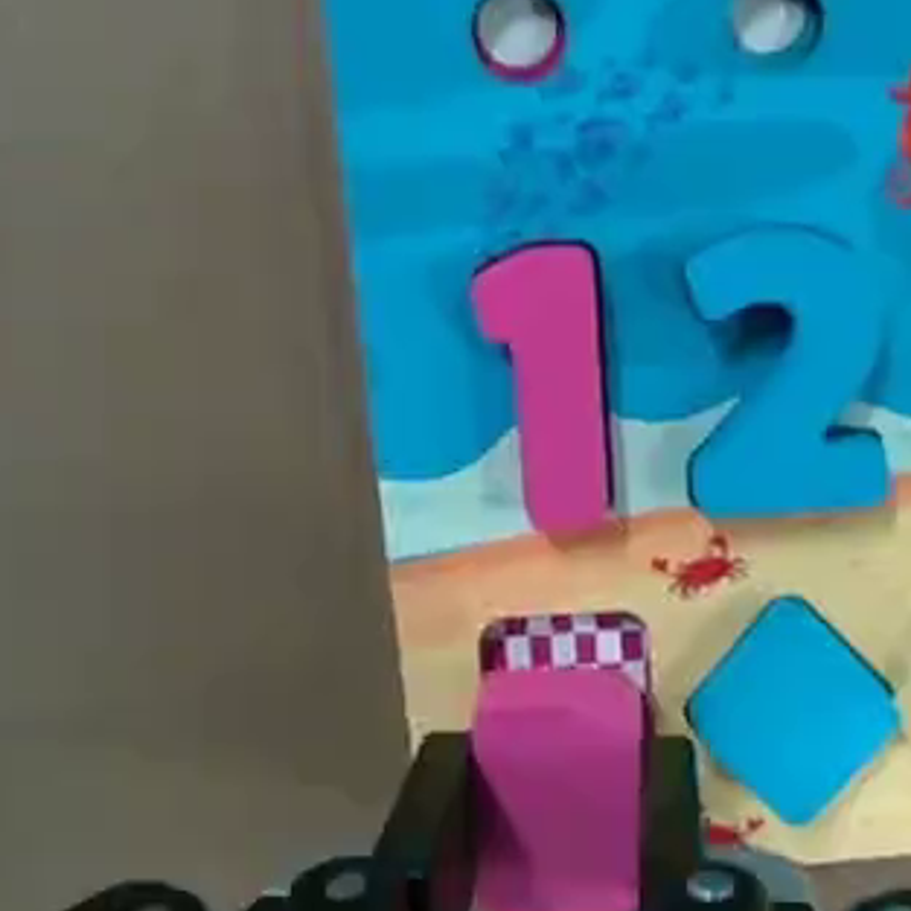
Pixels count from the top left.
Would a ruler show the blue square at (796, 711) as wider than 67 millimeters?
[A] No
[B] Yes
[A]

Estimate the camera's range to the blue square at (796, 711).
[A] 278 millimeters
[B] 166 millimeters
[C] 98 millimeters
[B]

How far away does the pink block at (563, 734) sit from the point where this was shot?
[A] 213 millimeters
[B] 70 millimeters
[C] 101 millimeters
[D] 147 millimeters
[D]

